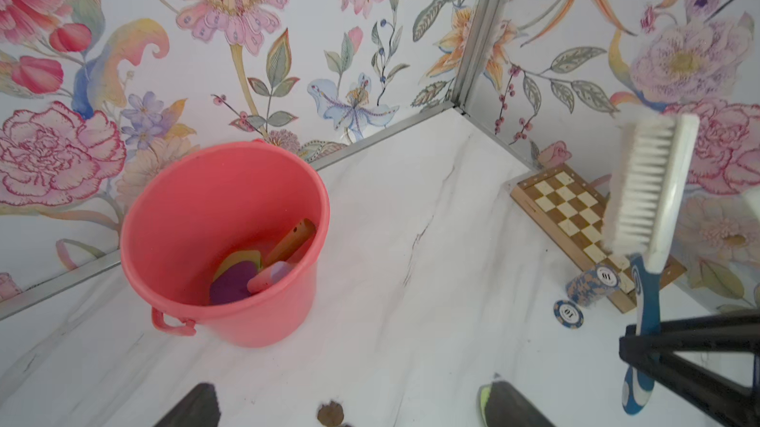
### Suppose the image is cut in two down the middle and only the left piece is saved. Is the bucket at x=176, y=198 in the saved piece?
yes

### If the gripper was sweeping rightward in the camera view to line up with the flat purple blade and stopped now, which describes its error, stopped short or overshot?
overshot

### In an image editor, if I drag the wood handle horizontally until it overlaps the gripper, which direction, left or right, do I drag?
right

